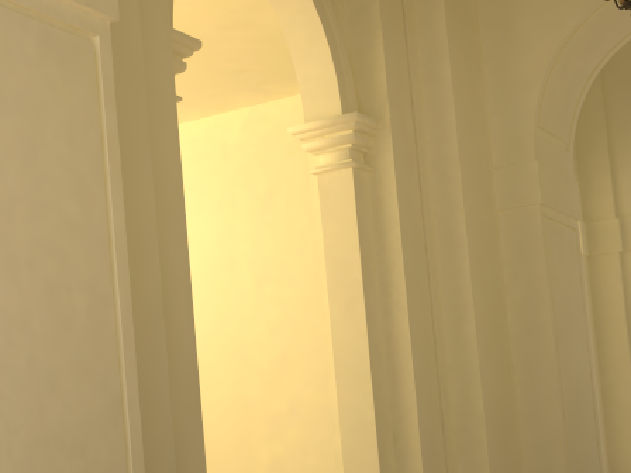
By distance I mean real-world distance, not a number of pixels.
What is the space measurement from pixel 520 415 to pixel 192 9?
6340mm

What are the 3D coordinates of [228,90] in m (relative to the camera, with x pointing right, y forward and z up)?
(-1.29, 18.54, 2.14)

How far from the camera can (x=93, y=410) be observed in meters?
5.59

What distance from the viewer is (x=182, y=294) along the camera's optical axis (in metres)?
7.83

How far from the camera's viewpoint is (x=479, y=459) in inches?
451

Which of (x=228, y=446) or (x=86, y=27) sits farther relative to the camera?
(x=228, y=446)

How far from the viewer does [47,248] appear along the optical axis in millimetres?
5494

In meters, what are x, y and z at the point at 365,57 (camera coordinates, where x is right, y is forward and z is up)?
(0.44, 11.58, 1.62)

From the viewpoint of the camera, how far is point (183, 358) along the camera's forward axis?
25.3 feet

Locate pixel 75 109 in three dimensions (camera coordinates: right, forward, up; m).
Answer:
(-1.14, 5.86, 0.60)

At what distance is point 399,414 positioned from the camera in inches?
434

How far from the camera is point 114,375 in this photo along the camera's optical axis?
5.78 metres

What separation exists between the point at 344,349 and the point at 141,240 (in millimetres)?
4242

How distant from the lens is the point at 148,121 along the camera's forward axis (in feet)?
25.6

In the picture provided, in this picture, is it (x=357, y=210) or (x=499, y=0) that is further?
(x=499, y=0)

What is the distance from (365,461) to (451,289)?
1971 millimetres

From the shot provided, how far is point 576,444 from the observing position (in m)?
12.5

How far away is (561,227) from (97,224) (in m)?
8.08

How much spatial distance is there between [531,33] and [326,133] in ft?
9.25

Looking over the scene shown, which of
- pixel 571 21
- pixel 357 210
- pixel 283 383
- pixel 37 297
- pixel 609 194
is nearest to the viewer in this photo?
pixel 37 297

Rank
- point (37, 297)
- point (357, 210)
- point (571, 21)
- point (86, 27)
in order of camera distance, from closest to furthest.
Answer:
point (37, 297) < point (86, 27) < point (357, 210) < point (571, 21)

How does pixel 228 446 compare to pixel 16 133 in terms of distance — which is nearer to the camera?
pixel 16 133

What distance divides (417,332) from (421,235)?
0.98 meters
